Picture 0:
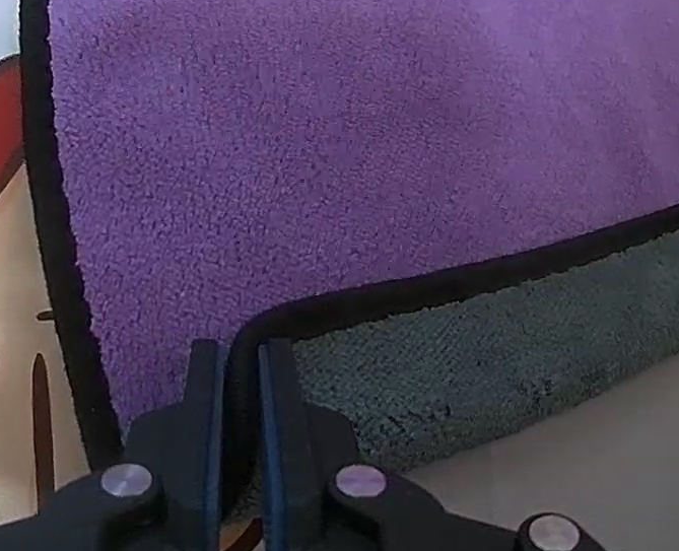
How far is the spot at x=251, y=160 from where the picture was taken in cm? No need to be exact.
14 cm
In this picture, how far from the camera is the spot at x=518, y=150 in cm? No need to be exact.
17 cm
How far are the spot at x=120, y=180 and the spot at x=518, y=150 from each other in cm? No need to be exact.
11 cm
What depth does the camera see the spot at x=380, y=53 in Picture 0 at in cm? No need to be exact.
16 cm
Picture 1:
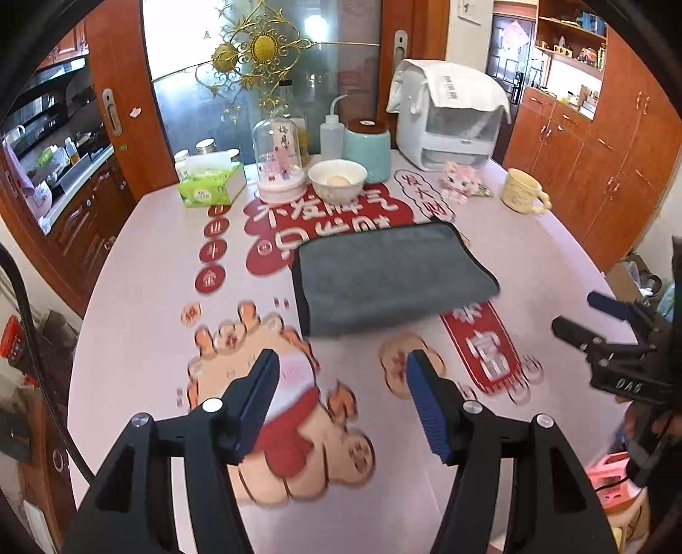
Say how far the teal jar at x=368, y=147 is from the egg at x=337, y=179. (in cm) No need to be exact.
10 cm
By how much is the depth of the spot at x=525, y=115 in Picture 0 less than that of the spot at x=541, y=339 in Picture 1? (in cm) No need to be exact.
15 cm
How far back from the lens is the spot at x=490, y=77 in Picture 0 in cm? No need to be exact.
17 cm
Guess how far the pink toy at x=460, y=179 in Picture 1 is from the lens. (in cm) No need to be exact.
49 cm
